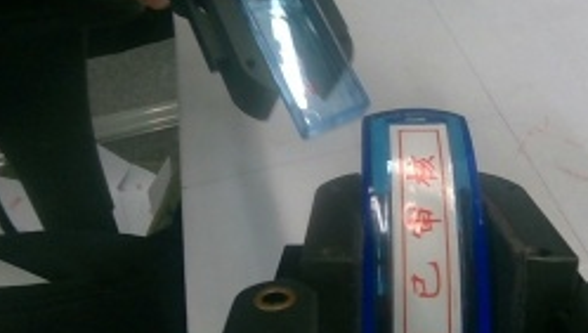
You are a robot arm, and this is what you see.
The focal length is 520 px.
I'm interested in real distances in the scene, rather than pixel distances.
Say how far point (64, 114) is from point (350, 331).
0.401 meters
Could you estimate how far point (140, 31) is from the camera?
1.343 meters
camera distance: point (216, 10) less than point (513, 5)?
yes
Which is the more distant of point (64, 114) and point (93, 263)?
point (64, 114)
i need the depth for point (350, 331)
0.075 meters
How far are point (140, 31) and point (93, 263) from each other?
1.091 meters
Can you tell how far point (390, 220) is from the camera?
0.083 meters
